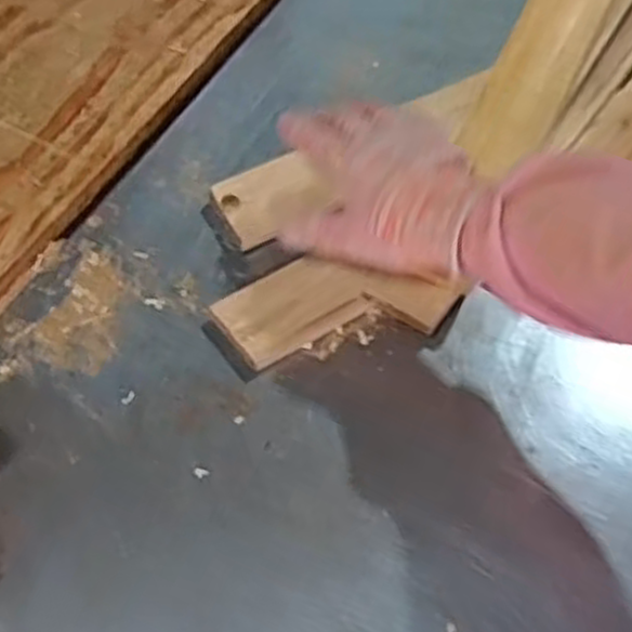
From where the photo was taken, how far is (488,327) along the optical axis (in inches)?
24.06

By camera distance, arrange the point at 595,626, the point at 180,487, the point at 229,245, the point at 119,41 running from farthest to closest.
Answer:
the point at 119,41
the point at 229,245
the point at 180,487
the point at 595,626

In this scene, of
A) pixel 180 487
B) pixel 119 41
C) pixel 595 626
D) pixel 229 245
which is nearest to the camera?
pixel 595 626

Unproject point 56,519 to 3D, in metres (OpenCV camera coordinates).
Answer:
(-0.170, 0.135, 0.551)

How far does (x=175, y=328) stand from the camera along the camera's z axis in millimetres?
625

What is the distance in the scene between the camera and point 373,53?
0.759m

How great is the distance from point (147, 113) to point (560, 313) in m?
0.405

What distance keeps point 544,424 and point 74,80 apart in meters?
0.481

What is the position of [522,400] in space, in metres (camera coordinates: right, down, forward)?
(0.146, 0.060, 0.587)

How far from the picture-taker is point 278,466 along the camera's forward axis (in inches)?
22.44

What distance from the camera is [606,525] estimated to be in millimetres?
541

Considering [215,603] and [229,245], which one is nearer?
[215,603]

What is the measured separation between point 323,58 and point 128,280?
0.268m

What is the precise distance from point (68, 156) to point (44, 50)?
125 mm

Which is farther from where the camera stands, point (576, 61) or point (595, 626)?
point (576, 61)

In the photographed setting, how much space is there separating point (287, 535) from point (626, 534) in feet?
0.728

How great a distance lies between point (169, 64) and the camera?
0.746 metres

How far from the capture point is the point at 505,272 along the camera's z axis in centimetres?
47.8

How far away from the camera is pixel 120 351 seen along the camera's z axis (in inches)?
24.20

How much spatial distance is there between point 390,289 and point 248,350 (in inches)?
4.35

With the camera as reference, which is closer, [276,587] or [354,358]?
[276,587]

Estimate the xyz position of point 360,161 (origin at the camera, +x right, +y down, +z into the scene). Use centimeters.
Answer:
(2.9, -9.8, 54.9)

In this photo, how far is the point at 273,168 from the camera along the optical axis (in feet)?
2.135
